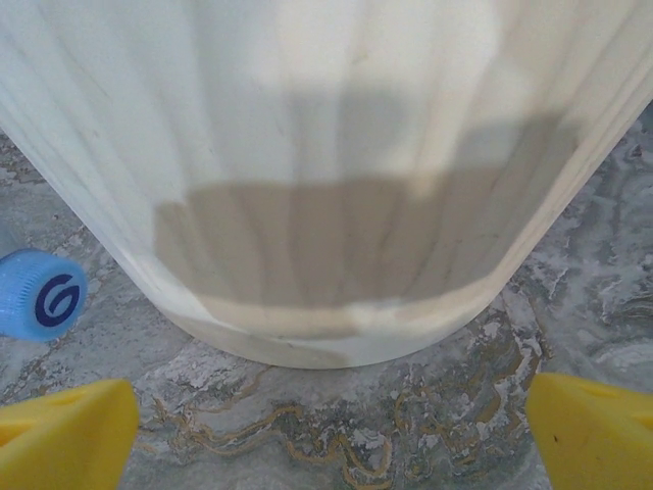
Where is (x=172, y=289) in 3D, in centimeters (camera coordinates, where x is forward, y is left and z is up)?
(12.1, 4.7, -1.3)

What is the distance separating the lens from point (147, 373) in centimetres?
16.2

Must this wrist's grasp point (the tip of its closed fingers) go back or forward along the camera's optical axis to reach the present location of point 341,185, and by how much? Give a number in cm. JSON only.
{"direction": "back", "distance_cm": 2.3}

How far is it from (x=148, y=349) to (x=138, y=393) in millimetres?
19

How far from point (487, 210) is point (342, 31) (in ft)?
0.18

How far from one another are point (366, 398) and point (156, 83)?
135 millimetres

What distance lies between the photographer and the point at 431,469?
5.52 inches

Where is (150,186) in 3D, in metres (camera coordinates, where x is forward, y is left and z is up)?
(0.079, 0.035, 0.012)

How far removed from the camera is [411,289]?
11.0cm

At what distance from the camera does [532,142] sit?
72 mm

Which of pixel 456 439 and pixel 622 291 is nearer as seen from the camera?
pixel 456 439

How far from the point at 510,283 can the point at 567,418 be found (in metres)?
0.12

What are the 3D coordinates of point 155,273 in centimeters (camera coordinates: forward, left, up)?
(11.6, 5.0, -0.8)

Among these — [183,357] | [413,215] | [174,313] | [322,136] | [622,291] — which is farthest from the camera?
[622,291]

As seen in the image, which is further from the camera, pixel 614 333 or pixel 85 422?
pixel 614 333

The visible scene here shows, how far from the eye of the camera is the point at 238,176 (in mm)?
69

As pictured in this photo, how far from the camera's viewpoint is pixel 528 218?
0.10m

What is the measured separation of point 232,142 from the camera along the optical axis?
0.206 feet

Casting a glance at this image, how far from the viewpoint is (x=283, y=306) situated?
4.41 inches

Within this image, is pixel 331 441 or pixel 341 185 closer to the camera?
pixel 341 185

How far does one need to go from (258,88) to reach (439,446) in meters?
0.14

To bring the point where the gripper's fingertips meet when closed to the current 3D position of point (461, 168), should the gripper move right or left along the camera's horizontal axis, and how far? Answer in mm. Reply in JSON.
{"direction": "right", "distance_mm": 23}

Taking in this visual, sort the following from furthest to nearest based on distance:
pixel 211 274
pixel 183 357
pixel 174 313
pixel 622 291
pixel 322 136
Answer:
pixel 622 291
pixel 183 357
pixel 174 313
pixel 211 274
pixel 322 136

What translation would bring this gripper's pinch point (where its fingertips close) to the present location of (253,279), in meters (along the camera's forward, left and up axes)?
(0.008, 0.020, 0.027)

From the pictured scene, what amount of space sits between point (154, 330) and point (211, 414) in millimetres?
47

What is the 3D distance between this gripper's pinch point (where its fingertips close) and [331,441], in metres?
0.06

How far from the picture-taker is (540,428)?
90 mm
